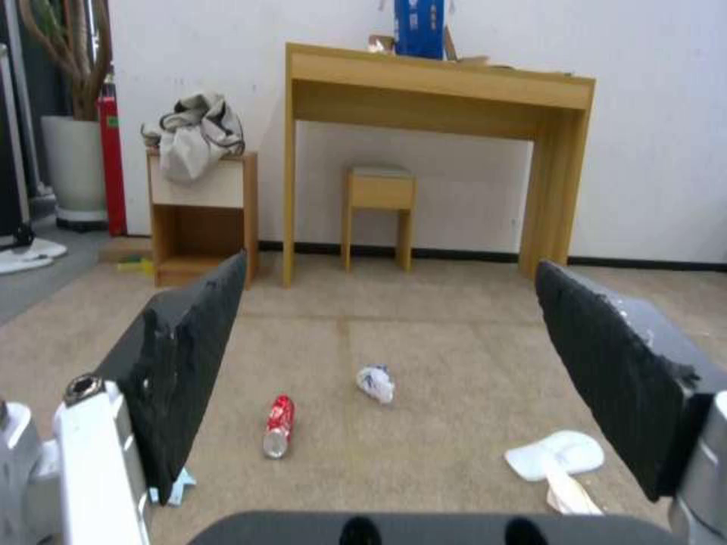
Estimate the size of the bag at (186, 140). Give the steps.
True span ≈ 31.7 cm
Edge pixels: (161, 155), (233, 113)
Span in the image = √((233 − 161)² + (155 − 113)²) = 83 px
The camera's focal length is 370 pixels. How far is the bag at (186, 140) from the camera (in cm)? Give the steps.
Depth = focal length × true span / span in the image = 370 × 31.7 / 83 = 141.3 cm
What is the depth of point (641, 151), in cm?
224.3
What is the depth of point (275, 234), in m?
2.126
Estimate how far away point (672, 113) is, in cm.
221.2
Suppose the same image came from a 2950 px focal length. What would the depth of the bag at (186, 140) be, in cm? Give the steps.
Depth = focal length × true span / span in the image = 2950 × 31.7 / 83 = 1126.7 cm
